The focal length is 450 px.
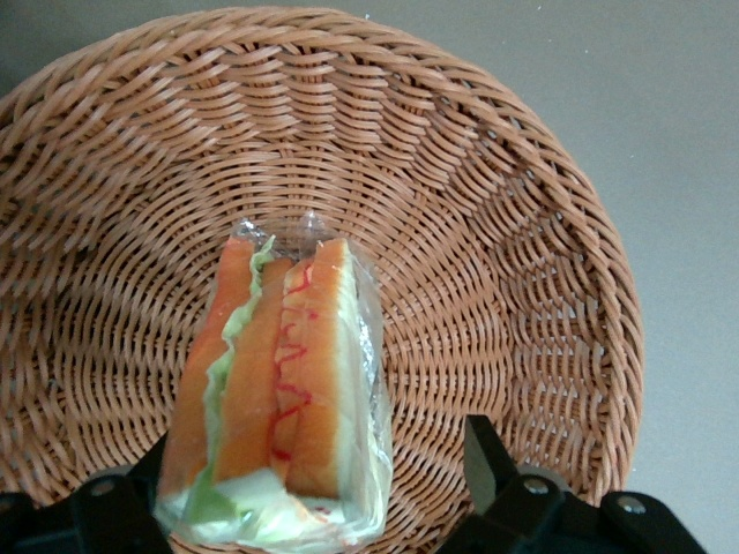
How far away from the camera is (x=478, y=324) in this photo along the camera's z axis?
0.217 m

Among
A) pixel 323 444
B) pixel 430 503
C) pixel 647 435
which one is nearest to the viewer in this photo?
pixel 323 444

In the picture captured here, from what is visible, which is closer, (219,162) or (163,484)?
(163,484)

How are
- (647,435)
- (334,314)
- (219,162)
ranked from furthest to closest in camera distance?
(647,435)
(219,162)
(334,314)

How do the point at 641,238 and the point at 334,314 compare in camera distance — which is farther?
the point at 641,238

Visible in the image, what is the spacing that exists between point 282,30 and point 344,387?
0.125 m

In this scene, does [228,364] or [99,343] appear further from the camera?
[99,343]

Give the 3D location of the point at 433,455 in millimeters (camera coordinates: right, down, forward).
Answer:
(31, 86, 224)

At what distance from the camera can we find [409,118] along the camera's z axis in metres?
0.184

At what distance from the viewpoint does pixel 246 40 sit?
0.518ft

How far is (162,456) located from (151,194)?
0.126 m

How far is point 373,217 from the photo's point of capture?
0.208 meters

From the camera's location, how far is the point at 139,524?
3.46 inches

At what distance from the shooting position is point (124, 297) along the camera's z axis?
19.9cm

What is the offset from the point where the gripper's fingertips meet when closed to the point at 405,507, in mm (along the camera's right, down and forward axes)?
(29, 60, 61)

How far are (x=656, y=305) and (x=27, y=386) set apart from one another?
0.315 meters

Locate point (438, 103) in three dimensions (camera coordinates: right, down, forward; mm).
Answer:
(26, -70, 175)

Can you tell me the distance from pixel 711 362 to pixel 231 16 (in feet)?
0.982

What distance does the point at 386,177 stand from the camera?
0.209 m

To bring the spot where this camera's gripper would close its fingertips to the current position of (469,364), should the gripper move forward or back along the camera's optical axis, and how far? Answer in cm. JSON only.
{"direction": "forward", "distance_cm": 5.5}

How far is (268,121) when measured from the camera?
194mm

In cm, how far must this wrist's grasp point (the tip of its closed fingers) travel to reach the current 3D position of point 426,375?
6.6

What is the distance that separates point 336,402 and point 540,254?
0.126m

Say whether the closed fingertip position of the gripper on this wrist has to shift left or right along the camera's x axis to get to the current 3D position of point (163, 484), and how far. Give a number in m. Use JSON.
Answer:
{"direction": "left", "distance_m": 0.038}

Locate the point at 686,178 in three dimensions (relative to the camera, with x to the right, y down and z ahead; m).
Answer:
(0.172, -0.058, 0.244)

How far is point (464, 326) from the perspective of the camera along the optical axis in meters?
0.217

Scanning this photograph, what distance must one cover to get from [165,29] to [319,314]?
11.4cm
